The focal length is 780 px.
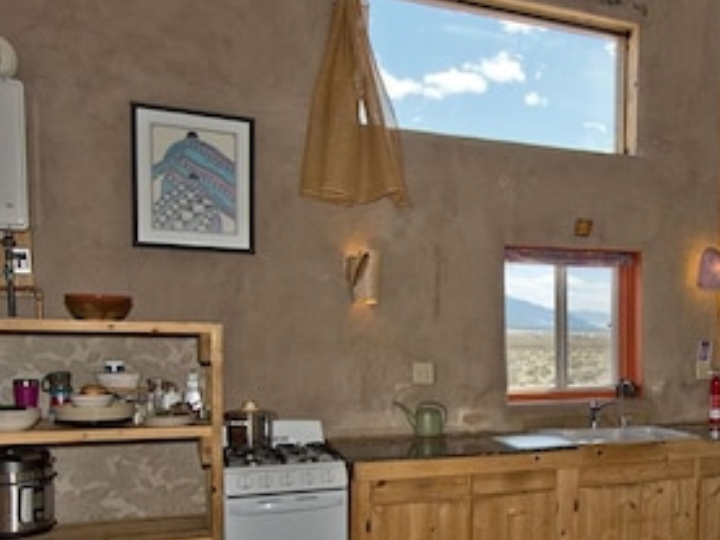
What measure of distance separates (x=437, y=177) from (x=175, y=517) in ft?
7.10

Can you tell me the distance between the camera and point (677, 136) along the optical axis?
4.72 meters

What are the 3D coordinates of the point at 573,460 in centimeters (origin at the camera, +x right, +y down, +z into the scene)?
(104, 94, 367)

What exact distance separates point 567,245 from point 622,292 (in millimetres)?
538

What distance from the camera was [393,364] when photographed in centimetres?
420

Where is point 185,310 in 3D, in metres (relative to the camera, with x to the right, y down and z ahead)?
(-0.78, 0.21, 3.98)

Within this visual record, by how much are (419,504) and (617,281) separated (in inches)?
81.7

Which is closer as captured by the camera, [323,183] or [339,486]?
[339,486]

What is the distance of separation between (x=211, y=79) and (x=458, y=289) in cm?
157

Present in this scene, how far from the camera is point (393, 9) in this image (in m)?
4.52

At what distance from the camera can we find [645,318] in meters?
4.56

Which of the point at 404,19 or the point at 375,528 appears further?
the point at 404,19

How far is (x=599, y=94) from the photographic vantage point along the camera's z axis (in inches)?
189

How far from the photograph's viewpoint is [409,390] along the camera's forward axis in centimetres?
421

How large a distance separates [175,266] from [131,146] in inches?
22.1

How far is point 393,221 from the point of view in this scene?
4259 mm

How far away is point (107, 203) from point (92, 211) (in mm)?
74

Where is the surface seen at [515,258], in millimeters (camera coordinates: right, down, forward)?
(910, -70, 4504)

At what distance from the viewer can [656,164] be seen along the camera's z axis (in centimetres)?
466

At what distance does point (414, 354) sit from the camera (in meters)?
4.23
